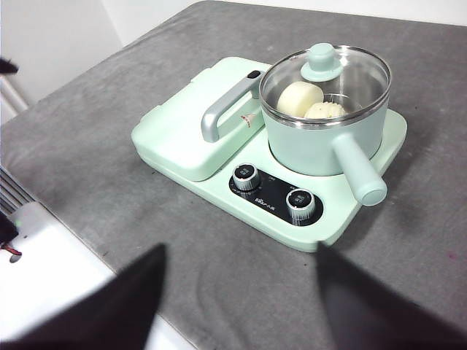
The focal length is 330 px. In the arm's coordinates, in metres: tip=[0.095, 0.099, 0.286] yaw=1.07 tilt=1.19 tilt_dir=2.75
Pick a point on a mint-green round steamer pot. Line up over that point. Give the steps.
Mint-green round steamer pot: pixel (321, 142)
Going straight down, the gripper lands: below the image
Gap right in the image ≈ 0.057 m
Gap up in the image ≈ 0.226 m
Image right, in the arm's axes = (cos(yaw), sin(yaw)) = (cos(1.07), sin(1.07)) = (0.480, 0.877)
Image up, in the arm's axes = (-sin(yaw), cos(yaw)) = (-0.877, 0.480)
Move = gap right × image right + gap up × image up = 0.057 × (0.480, 0.877) + 0.226 × (-0.877, 0.480) = (-0.171, 0.158) m
New position = tip + move = (0.095, 0.099) + (-0.171, 0.158) = (-0.076, 0.257) m
Length of the move = √((-0.171)² + 0.158²) = 0.233 m
Lined up to begin with (within 0.02 m)? 0.233 ≥ 0.02, so no
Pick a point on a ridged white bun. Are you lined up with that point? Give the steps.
Ridged white bun: pixel (325, 111)
Going straight down, the gripper lands: below the image
Gap right in the image ≈ 0.072 m
Gap up in the image ≈ 0.279 m
Image right, in the arm's axes = (cos(yaw), sin(yaw)) = (cos(1.07), sin(1.07)) = (0.480, 0.877)
Image up, in the arm's axes = (-sin(yaw), cos(yaw)) = (-0.877, 0.480)
Move = gap right × image right + gap up × image up = 0.072 × (0.480, 0.877) + 0.279 × (-0.877, 0.480) = (-0.210, 0.197) m
New position = tip + move = (0.095, 0.099) + (-0.210, 0.197) = (-0.115, 0.296) m
Length of the move = √((-0.210)² + 0.197²) = 0.288 m
Lined up (within 0.02 m)? 0.288 ≥ 0.02, so no
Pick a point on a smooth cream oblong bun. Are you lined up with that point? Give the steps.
Smooth cream oblong bun: pixel (298, 98)
Going straight down, the gripper lands: below the image
Gap right in the image ≈ 0.042 m
Gap up in the image ≈ 0.306 m
Image right, in the arm's axes = (cos(yaw), sin(yaw)) = (cos(1.07), sin(1.07)) = (0.480, 0.877)
Image up, in the arm's axes = (-sin(yaw), cos(yaw)) = (-0.877, 0.480)
Move = gap right × image right + gap up × image up = 0.042 × (0.480, 0.877) + 0.306 × (-0.877, 0.480) = (-0.248, 0.184) m
New position = tip + move = (0.095, 0.099) + (-0.248, 0.184) = (-0.153, 0.283) m
Length of the move = √((-0.248)² + 0.184²) = 0.309 m
Lined up (within 0.02 m)? 0.309 ≥ 0.02, so no
